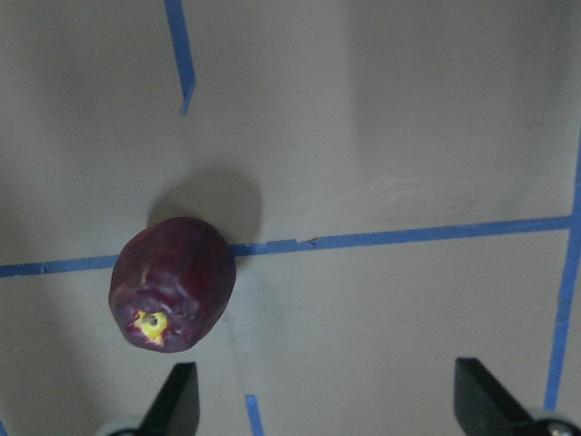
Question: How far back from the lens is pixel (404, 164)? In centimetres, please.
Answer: 27.3

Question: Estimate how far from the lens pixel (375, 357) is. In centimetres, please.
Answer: 33.4

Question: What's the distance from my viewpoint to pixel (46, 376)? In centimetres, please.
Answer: 35.9

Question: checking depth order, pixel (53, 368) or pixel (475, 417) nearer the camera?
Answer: pixel (475, 417)

